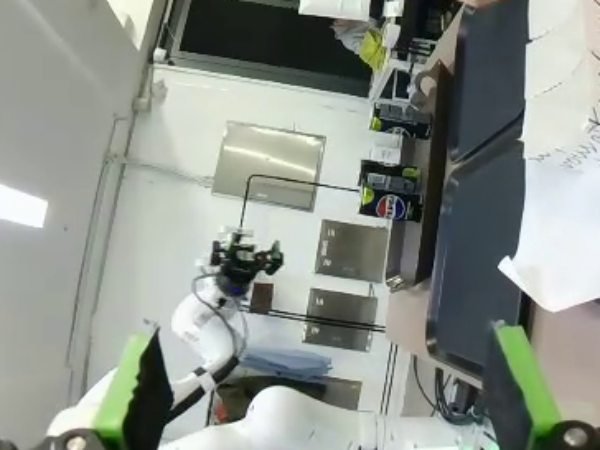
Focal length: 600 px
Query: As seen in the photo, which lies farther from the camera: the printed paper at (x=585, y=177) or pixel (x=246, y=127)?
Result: Pixel (x=246, y=127).
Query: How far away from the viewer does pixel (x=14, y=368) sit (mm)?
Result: 3345 millimetres.
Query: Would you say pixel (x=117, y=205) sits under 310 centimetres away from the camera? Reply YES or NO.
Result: NO.
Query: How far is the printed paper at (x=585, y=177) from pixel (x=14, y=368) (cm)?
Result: 366.5 centimetres.
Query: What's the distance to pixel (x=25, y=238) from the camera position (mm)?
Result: 3333 millimetres.
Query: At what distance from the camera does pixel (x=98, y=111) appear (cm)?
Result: 395.5 centimetres.
